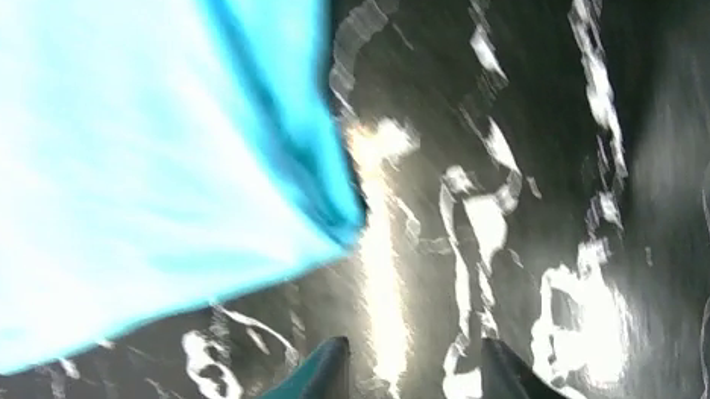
Input: How much further along its pointing direction must the tool tip go to reach the level of the turquoise cloth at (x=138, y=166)?
Output: Roughly 10.0 cm.
Input: Does the end effector need a leftward or rightward shift to align with the turquoise cloth?
Output: I'm going with left.
